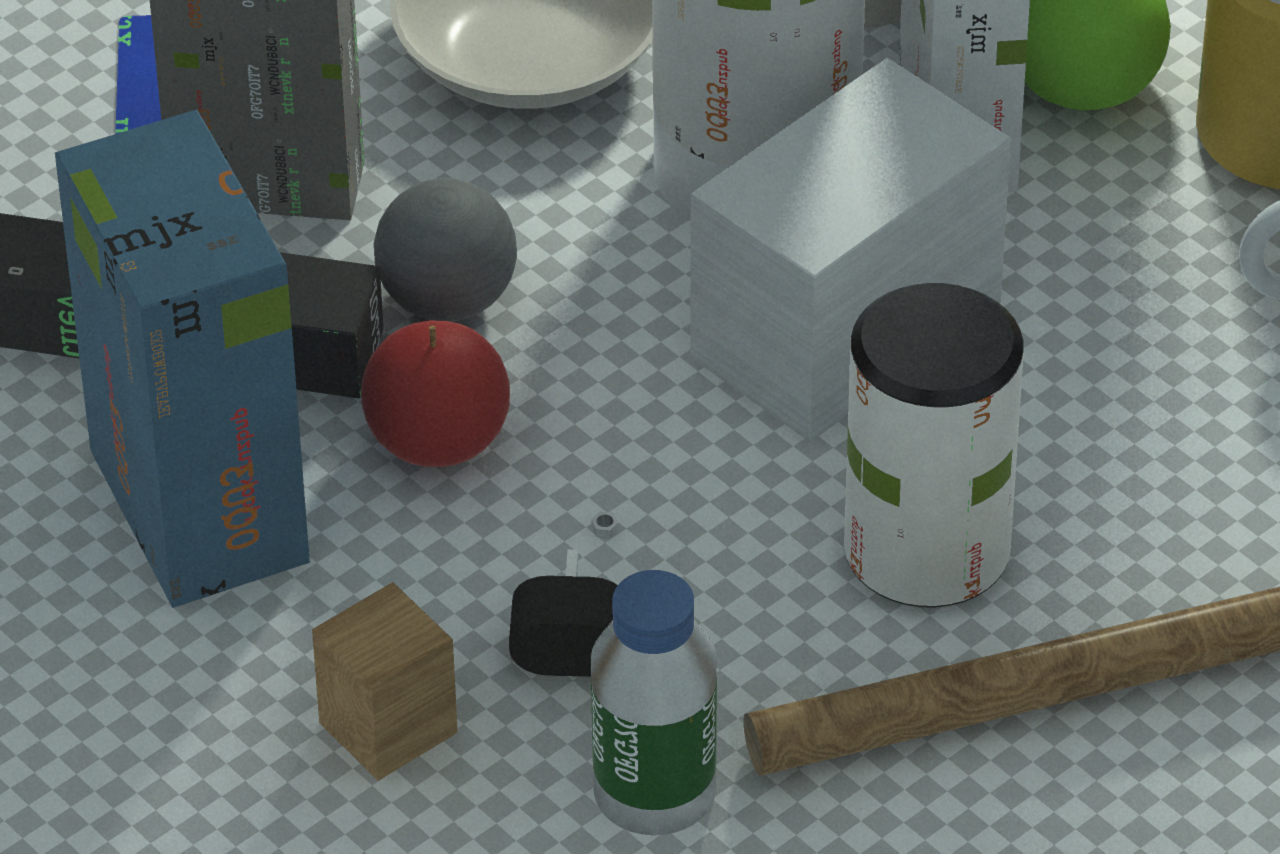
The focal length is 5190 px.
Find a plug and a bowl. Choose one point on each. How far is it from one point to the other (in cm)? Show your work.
Plug: at (559, 621), depth ≈ 199.6 cm
Bowl: at (524, 46), depth ≈ 226.7 cm
Offset across the image ≈ 24.2 cm
Depth offset = 226.7 - 199.6 = 27.1 cm
Total distance = √(offset across the image² + depth offset²) = √(24.2² + 27.1²) = 36.3 cm
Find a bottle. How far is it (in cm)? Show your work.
Position in the image: (654, 708)
Opposite edges: (592, 702), (716, 702)
Span in the image = 716 - 592 = 124 px
Physical span ≈ 4.6 cm
Depth = focal length × physical span / span in the image = 5190 × 4.6 / 124 = 192.5 cm
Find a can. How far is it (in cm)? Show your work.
Position in the image: (932, 443)
Opposite edges: (928, 606), (939, 283)
Span in the image = √((939 - 928)² + (606 - 283)²) = 323 px
Physical span ≈ 13.3 cm
Depth = focal length × physical span / span in the image = 5190 × 13.3 / 323 = 213.7 cm
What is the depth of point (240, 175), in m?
2.185
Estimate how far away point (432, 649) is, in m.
1.956
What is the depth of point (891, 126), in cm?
209.7
